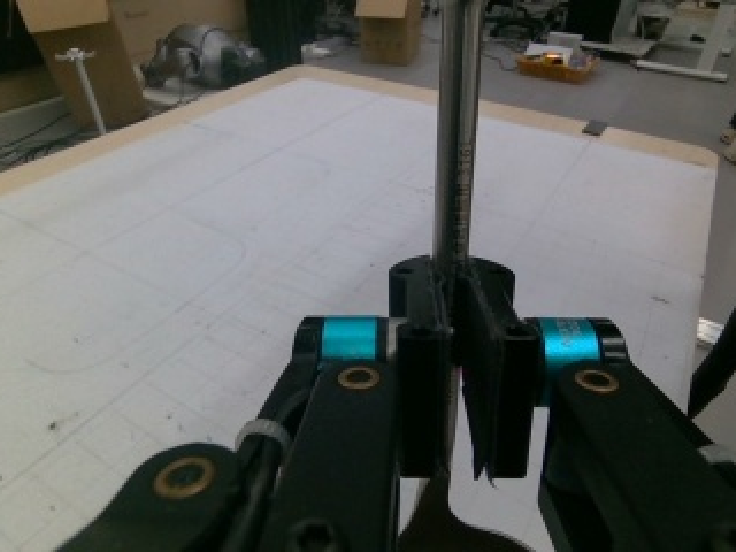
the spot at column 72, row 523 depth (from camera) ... 20.7 centimeters
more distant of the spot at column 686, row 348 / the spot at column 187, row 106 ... the spot at column 187, row 106
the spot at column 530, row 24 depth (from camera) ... 339.7 centimeters
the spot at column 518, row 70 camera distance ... 284.0 centimeters
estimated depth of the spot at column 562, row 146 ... 49.5 centimeters
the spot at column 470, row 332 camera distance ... 8.5 centimeters
